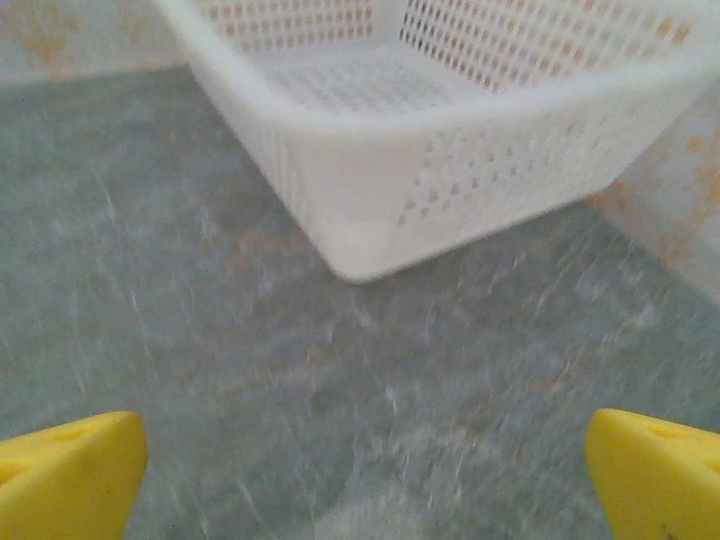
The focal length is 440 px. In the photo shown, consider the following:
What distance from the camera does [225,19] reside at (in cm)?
36.8

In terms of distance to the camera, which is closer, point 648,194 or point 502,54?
point 648,194

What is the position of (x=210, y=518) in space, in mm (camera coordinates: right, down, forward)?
(-50, 82, 142)

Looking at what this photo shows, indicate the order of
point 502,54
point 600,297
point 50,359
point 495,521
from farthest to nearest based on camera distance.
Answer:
1. point 502,54
2. point 600,297
3. point 50,359
4. point 495,521

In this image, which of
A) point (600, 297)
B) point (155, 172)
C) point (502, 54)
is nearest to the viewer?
point (600, 297)

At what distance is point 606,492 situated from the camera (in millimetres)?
88

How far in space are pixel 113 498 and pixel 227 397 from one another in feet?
0.289

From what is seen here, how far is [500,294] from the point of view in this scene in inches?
8.53

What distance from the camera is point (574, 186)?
9.30 inches

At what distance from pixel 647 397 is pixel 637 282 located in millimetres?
70

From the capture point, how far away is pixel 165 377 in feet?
0.579

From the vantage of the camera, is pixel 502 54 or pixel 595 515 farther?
pixel 502 54

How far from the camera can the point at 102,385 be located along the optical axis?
17.3cm

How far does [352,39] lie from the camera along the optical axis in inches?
16.67

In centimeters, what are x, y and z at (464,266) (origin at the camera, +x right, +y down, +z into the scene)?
(5.2, 0.0, 23.0)

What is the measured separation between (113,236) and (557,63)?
0.303 m

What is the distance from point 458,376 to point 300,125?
4.79 inches

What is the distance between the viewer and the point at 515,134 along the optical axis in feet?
0.509

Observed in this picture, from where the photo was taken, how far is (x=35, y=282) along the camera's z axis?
20.9 cm

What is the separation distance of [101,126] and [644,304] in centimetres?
36.5

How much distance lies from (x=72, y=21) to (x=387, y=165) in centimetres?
37.8

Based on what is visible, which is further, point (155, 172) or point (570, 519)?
point (155, 172)

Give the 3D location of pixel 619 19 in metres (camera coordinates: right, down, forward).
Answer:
(0.153, -0.148, 0.262)
